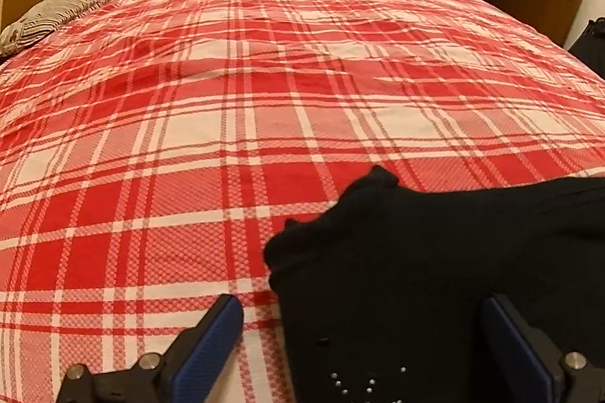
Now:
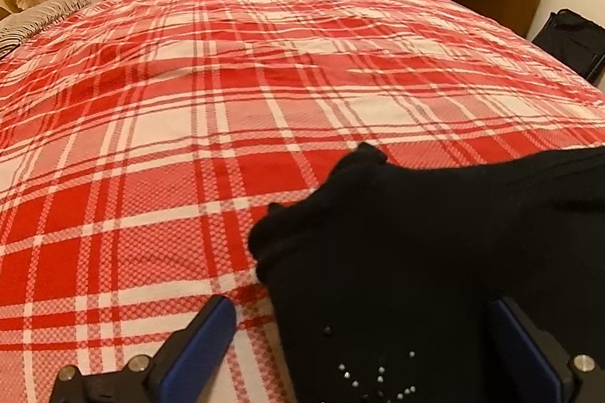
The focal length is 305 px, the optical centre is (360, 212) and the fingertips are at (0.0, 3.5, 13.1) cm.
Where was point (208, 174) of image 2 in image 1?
[234, 180]
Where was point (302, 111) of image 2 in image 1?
[329, 120]
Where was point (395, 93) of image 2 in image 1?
[423, 105]
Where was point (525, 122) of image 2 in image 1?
[551, 140]
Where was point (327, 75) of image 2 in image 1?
[356, 83]
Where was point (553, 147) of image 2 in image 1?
[577, 168]
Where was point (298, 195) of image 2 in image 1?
[317, 208]
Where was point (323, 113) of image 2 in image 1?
[350, 123]
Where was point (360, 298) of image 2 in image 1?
[362, 314]
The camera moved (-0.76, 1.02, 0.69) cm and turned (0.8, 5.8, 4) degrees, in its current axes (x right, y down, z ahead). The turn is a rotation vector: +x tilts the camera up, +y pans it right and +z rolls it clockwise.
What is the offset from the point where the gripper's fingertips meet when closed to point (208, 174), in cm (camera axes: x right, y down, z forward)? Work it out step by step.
Same point in image 1: (234, 180)
Lens distortion: too large to triangulate
Estimated depth ≈ 14.7 cm
Right of the camera ≈ -8.1 cm
Down from the camera ≈ -2.1 cm
From the fingertips = (right, down, depth) - fingertips = (-8.1, -2.1, 14.7) - (0.0, 3.5, 13.1) = (-8.1, -5.6, 1.6) cm
Would closing now pinch that exact spot? no
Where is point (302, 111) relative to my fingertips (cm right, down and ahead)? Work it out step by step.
Same point in image 1: (329, 120)
Lens distortion: too large to triangulate
Estimated depth ≈ 20.6 cm
Right of the camera ≈ -4.1 cm
Down from the camera ≈ -7.2 cm
From the fingertips = (right, down, depth) - fingertips = (-4.1, -7.2, 20.6) - (0.0, 3.5, 13.1) = (-4.1, -10.7, 7.5) cm
Would closing now pinch that exact spot? no
